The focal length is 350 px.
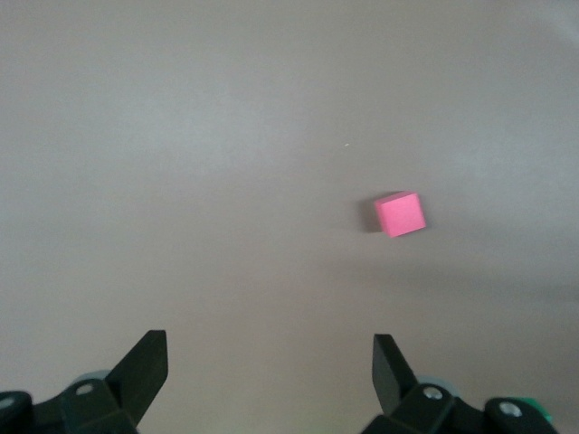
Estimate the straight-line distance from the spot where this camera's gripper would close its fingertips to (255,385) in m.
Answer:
0.597

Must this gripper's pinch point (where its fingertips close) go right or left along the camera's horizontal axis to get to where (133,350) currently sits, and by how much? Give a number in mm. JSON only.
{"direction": "left", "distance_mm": 48}

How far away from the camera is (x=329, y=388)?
27.09 inches

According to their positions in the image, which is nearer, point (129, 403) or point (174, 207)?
point (129, 403)

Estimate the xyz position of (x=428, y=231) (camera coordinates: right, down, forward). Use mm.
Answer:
(247, 18, 634)

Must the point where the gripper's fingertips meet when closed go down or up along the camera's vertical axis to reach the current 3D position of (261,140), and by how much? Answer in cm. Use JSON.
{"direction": "up", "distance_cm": 20.5}

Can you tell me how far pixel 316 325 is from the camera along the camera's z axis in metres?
0.671

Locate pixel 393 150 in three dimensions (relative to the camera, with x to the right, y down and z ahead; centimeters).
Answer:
(17.9, -12.4, 61.6)

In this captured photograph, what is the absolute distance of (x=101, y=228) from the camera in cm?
66.4

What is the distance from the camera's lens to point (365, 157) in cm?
62.1

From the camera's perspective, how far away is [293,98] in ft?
2.007

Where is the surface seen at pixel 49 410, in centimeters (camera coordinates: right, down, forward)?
(-7.1, 5.5, 10.1)

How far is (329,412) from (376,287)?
27.4 cm

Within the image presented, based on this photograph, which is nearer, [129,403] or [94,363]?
[129,403]

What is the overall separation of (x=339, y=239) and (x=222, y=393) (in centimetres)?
39.2

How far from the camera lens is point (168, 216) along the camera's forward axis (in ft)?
2.146

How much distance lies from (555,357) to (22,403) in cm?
82.7

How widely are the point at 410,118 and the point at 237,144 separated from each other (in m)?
0.307

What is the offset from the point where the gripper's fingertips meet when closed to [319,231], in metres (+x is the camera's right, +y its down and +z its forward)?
(0.061, -0.044, 0.480)

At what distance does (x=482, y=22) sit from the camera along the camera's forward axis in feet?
1.894

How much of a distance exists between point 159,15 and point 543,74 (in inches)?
26.05

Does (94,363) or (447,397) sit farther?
(94,363)

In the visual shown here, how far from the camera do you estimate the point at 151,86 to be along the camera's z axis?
62.1 cm

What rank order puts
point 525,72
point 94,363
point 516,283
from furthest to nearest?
1. point 94,363
2. point 516,283
3. point 525,72

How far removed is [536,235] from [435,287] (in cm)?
20.1

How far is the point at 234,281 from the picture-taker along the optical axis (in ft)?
2.184

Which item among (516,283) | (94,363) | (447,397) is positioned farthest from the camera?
(94,363)
